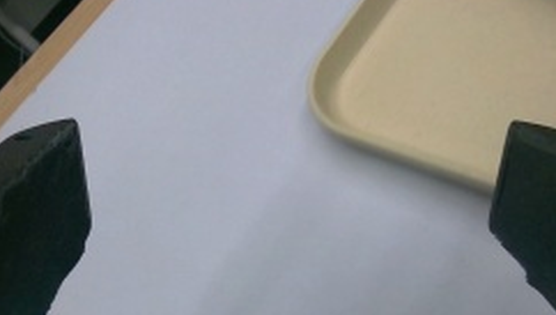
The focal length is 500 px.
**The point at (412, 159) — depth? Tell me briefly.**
Seen from the camera, the point at (412, 159) lies at a depth of 176 mm.

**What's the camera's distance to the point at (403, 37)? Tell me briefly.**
The point at (403, 37) is at a depth of 215 mm.

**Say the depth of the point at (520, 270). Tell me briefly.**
Relative to the camera, the point at (520, 270) sits at a depth of 145 mm.

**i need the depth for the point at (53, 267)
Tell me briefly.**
From the viewpoint of this photo, the point at (53, 267) is 84 mm away.

